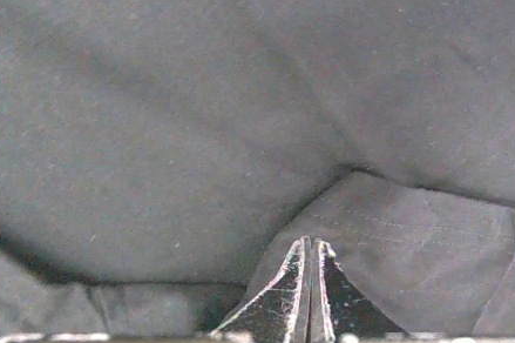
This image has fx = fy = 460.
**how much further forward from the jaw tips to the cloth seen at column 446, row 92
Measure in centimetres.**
Approximately 6.7 centimetres.

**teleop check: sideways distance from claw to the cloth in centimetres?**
About 5.4 centimetres to the right.

